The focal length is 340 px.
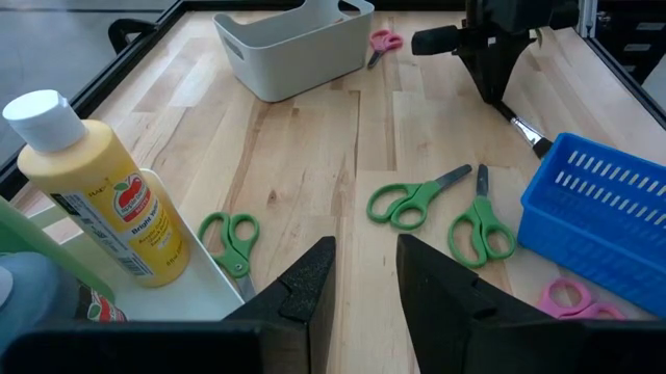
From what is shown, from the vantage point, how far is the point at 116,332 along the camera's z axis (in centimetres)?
3.5

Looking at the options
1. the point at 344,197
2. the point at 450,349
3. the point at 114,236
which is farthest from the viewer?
the point at 344,197

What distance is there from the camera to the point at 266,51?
0.388 metres

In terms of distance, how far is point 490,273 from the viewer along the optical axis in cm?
28.1

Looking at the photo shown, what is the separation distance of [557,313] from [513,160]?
17.4 cm

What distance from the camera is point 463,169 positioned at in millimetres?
353

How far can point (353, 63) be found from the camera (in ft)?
1.593

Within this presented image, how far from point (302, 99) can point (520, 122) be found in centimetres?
27.8

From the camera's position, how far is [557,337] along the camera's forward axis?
39mm

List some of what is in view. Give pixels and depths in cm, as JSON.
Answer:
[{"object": "yellow bottle", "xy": [99, 192], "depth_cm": 19.3}]

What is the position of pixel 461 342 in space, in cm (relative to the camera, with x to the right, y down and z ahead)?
(2.3, 2.8, 6.2)

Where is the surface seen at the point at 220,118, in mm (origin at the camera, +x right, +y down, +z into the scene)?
(-150, -92, 435)

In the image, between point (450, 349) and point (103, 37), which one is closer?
point (450, 349)

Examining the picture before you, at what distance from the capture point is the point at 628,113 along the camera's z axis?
16.42 inches

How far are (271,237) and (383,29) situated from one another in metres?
0.451

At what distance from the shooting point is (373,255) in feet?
0.973

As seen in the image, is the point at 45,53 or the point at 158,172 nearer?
the point at 158,172

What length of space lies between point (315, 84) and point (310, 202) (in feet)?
0.674
